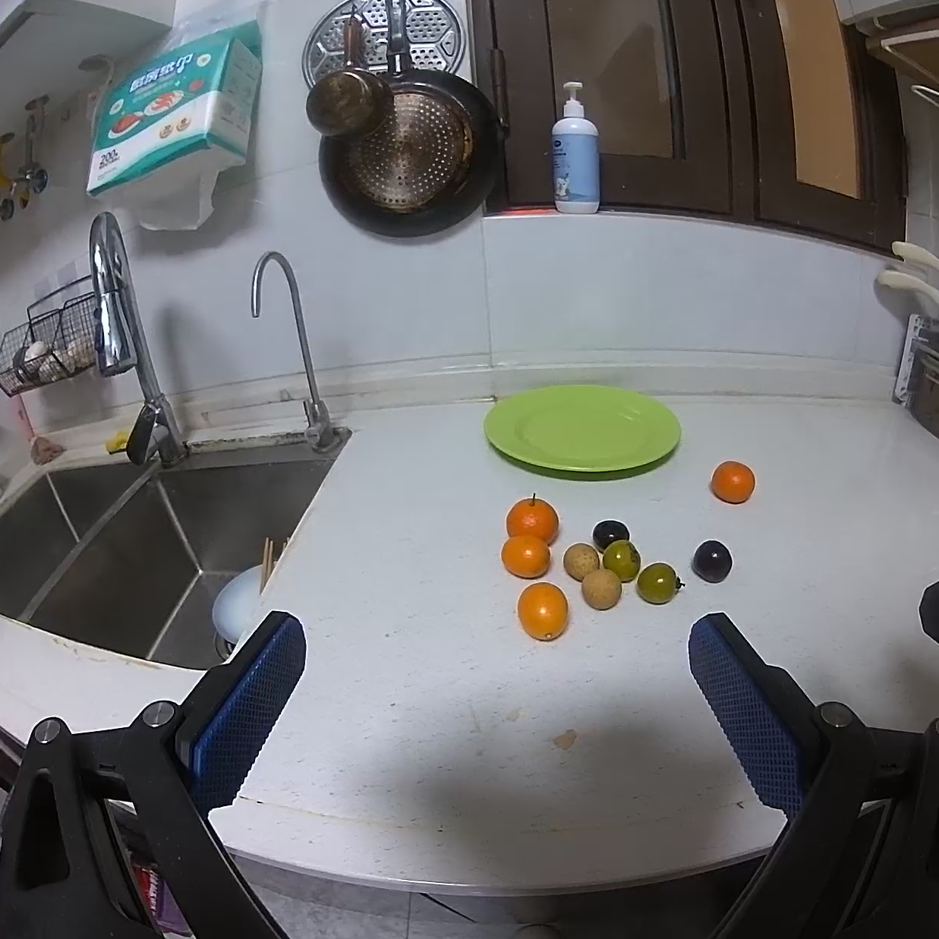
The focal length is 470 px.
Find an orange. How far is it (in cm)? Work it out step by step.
Position in the image: (542, 606)
Endpoints: (542, 582), (542, 640)
Size in pixels = 640 - 582 = 58 px
Actual size ≈ 3.6 cm
Depth = focal length * actual size / size in pixels = 470 * 3.6 / 58 = 29.2 cm
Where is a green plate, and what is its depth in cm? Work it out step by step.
Position in the image: (568, 429)
Endpoints: (484, 428), (679, 428)
Size in pixels = 679 - 484 = 195 px
Actual size ≈ 21.5 cm
Depth = focal length * actual size / size in pixels = 470 * 21.5 / 195 = 51.8 cm
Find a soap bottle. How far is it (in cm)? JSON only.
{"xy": [576, 137], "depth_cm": 45.2}
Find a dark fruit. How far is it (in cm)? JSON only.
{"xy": [711, 562], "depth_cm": 30.6}
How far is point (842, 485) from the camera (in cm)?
40.2
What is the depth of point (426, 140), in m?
0.42
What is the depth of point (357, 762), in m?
0.21
